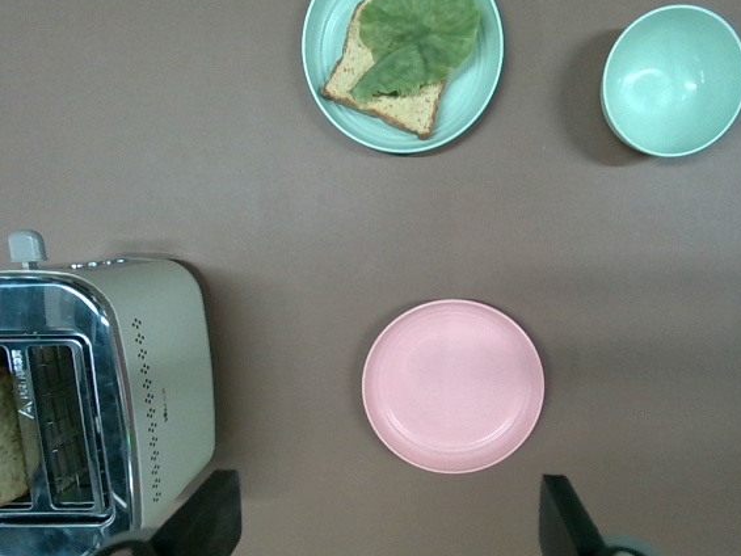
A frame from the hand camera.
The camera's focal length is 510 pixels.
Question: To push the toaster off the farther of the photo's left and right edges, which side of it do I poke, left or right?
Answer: left

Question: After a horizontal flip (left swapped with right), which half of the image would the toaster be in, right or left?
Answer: right

